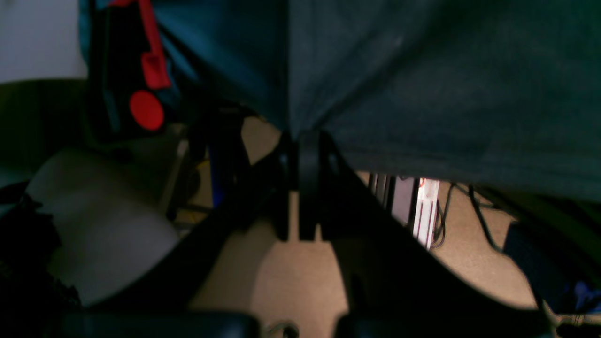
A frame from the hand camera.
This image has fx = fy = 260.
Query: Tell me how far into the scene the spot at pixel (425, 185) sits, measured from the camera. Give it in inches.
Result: 32.8 inches
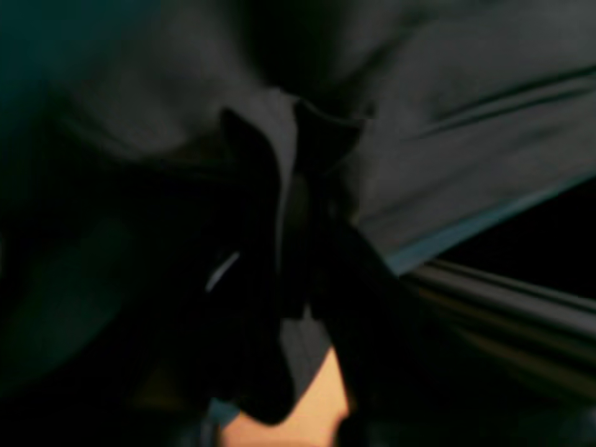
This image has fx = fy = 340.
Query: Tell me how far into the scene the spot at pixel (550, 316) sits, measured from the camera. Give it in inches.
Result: 10.4 inches
